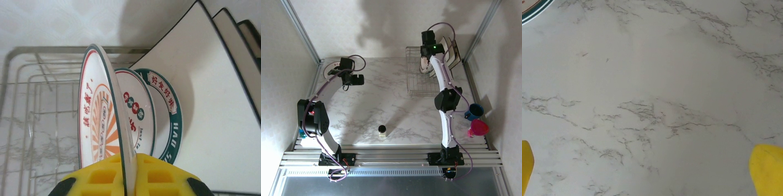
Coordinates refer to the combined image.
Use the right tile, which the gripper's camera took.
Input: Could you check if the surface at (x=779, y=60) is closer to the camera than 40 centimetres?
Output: yes
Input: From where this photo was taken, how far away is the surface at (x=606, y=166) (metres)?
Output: approx. 0.227 metres
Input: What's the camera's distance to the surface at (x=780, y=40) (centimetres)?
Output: approx. 24.1 centimetres
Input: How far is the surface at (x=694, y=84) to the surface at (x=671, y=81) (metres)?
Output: approx. 0.024 metres
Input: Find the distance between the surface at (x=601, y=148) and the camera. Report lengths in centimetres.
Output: approx. 22.7 centimetres
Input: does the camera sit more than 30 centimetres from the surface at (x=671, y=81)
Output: no
